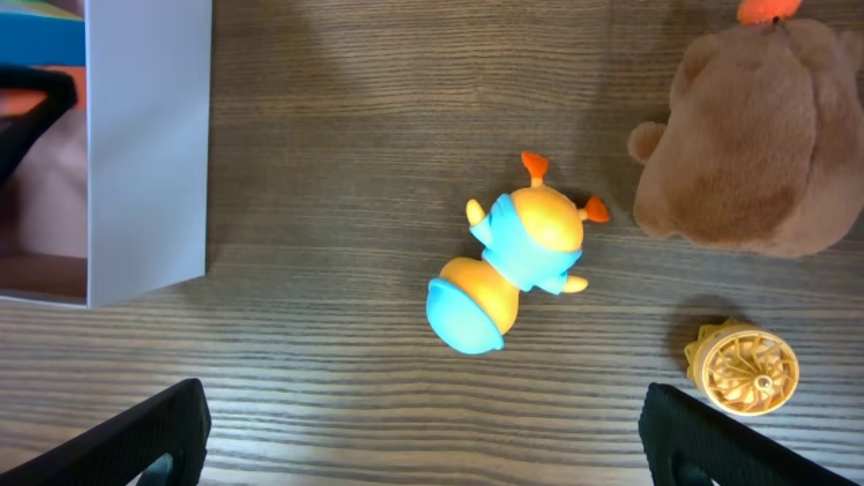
[INFO] fingertip offset to the brown plush bear at pixel (x=751, y=184) (inches; use signs: + is right and down and forward): [5.3, -0.7, 4.1]
[INFO] left/right shift for the blue-orange toy at pixel (x=529, y=231) (inches; use signs: + is right): 2.0
[INFO] the blue-orange toy at pixel (x=529, y=231) offset from the jaw tips along pointing direction (inches): 5.3
[INFO] the small yellow ridged disc at pixel (x=743, y=370) depth along approach from the jaw tips (inches): 4.6
[INFO] the small yellow ridged disc at pixel (x=743, y=370) horizontal side vs hand: right
